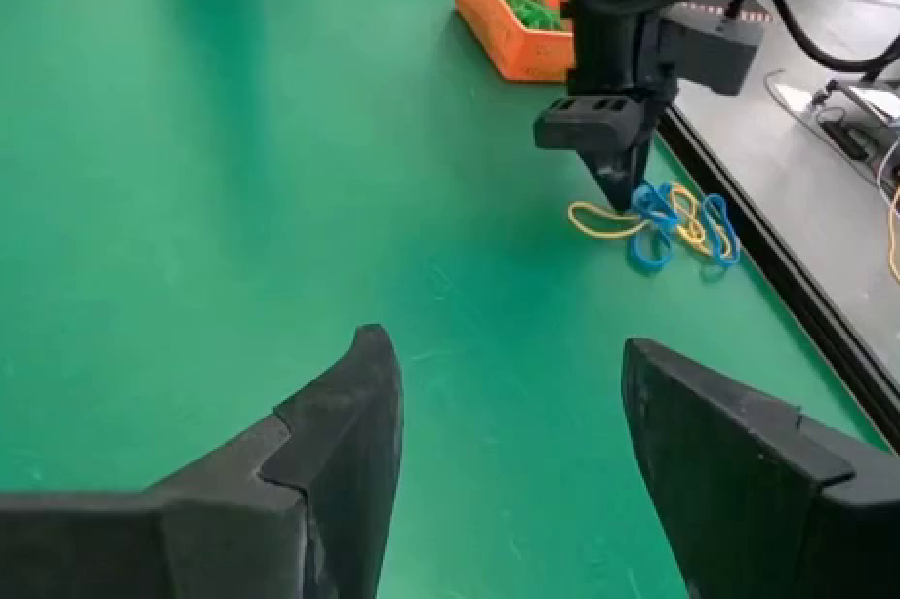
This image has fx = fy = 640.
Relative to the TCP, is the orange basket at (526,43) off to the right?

Yes.

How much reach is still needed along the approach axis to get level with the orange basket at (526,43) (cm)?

Around 44.6 cm forward.

